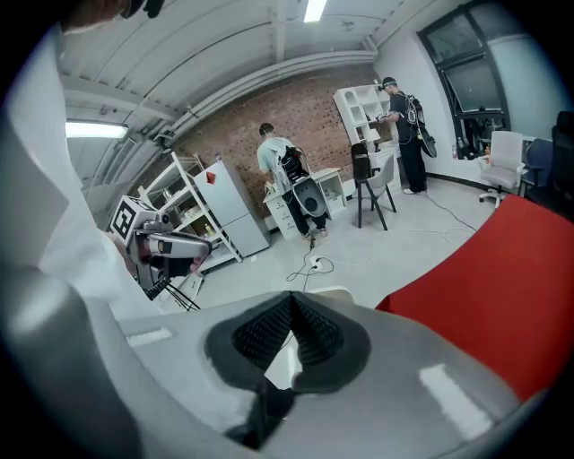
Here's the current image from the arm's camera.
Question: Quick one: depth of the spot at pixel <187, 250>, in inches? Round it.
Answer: Approximately 8 in.

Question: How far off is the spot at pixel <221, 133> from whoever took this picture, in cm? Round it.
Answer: Approximately 176 cm.

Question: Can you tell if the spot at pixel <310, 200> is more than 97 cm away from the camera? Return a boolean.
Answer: True

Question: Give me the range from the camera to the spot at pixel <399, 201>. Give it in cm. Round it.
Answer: Approximately 167 cm.

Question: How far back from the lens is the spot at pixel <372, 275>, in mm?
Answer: Approximately 1057 mm.

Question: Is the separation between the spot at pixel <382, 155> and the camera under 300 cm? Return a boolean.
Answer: True

